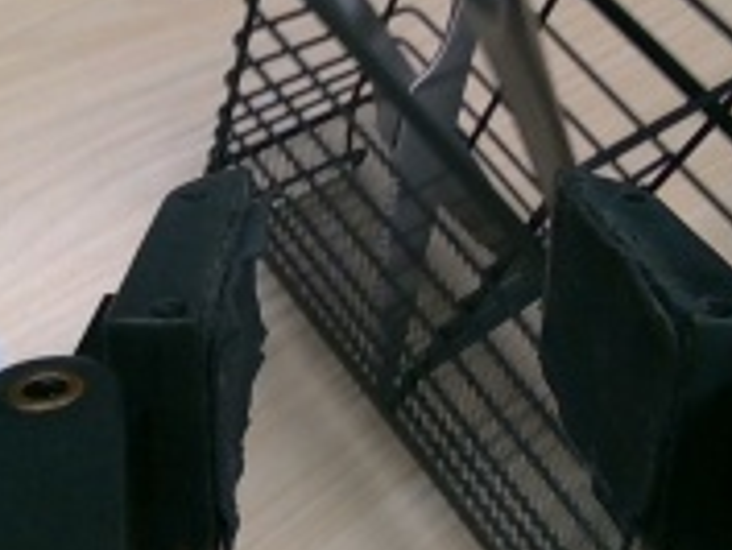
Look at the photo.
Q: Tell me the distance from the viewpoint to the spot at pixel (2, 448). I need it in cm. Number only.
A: 6.4
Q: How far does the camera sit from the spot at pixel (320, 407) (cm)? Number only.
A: 30.2
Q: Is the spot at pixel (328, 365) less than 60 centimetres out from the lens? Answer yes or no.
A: Yes.
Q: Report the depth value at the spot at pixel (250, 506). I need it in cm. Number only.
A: 28.0
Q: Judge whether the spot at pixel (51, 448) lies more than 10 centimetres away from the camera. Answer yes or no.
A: No.
